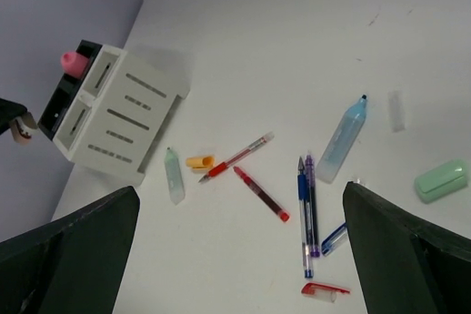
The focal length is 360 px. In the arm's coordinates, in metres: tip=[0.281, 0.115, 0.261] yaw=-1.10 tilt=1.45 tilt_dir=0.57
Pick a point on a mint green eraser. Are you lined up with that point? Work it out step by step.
Mint green eraser: at (449, 177)
Where the gripper would land if lowered vertically: (413, 277)
Error right in the image ≈ 0.053 m
Error up in the image ≈ 0.074 m
Image right, in the arm's axes = (cos(yaw), sin(yaw)) = (cos(-1.10), sin(-1.10)) = (0.454, -0.891)
Image up, in the arm's axes = (-sin(yaw), cos(yaw)) = (0.891, 0.454)
Move = error right × image right + error up × image up = 0.053 × (0.454, -0.891) + 0.074 × (0.891, 0.454) = (0.090, -0.014) m
Goal = tip + move = (0.281, 0.115) + (0.090, -0.014) = (0.371, 0.101) m
Distance to move = √(0.090² + (-0.014)²) = 0.091 m
Lined up (within 0.02 m)? 0.091 ≥ 0.02, so no
